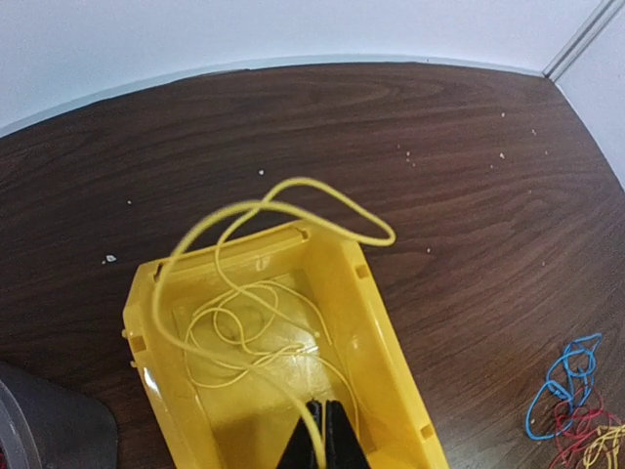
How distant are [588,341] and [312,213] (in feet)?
1.10

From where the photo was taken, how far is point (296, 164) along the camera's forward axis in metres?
0.27

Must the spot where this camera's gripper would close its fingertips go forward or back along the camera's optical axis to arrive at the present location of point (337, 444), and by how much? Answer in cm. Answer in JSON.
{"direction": "back", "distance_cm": 2.6}

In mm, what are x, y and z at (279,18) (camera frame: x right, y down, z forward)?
(-43, -239, 290)

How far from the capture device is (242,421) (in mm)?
189

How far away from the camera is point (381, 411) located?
6.68 inches

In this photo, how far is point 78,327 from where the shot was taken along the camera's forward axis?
0.19 metres

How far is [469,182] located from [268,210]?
207mm

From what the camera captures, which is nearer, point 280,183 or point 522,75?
point 280,183

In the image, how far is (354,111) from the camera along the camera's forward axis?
0.31 metres

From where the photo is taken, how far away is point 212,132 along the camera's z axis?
0.885ft

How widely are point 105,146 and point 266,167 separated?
0.15 metres

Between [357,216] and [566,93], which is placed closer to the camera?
[357,216]

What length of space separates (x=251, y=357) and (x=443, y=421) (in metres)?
0.15

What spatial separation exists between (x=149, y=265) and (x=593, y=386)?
43.8 centimetres

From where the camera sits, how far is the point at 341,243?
16.9 centimetres

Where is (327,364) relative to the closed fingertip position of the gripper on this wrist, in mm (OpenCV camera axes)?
(4, 29, 120)

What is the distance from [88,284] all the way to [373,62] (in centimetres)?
38.1

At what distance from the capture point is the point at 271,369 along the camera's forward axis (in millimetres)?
206

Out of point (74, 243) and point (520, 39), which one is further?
point (520, 39)

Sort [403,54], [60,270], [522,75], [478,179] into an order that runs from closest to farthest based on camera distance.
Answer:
[60,270] < [478,179] < [403,54] < [522,75]

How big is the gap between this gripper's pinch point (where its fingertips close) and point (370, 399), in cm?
10.2

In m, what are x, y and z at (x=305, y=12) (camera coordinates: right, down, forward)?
(-0.017, -0.249, 0.293)

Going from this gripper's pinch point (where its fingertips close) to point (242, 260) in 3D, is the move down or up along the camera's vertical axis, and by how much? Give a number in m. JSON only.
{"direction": "up", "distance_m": 0.043}

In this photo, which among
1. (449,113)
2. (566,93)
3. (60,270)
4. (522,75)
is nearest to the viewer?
(60,270)

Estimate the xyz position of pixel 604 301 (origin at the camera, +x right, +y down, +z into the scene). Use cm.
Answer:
(35.5, 7.2, 30.2)

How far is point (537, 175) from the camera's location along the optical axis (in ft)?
1.15
